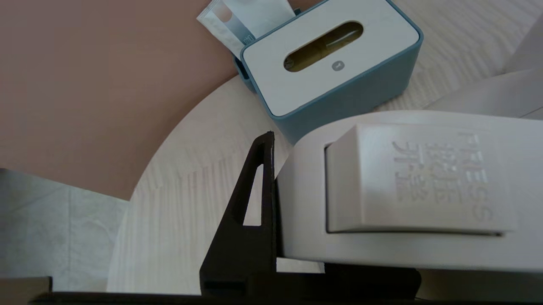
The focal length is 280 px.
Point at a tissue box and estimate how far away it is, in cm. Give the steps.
Pixel: (328, 65)
Edges: (263, 103), (410, 20)
Size in pixels = √((410 - 263)² + (103 - 20)²) = 169 px
True size ≈ 17.3 cm
Distance from the camera = focal length · true size / size in pixels = 280 · 17.3 / 169 = 28.7 cm
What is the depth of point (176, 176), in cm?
41.0
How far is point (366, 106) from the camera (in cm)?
34.5
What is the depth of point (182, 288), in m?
0.334
